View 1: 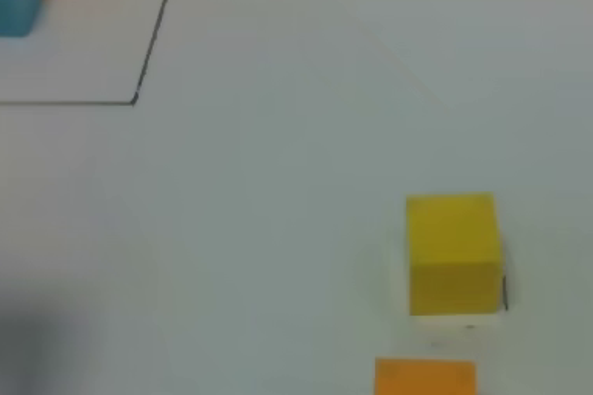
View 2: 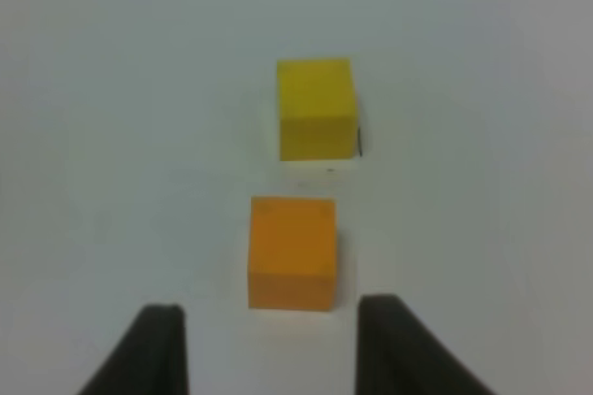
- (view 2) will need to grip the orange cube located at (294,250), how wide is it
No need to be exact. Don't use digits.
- Four centimetres
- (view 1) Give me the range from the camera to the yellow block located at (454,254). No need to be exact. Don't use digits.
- Forty-one centimetres
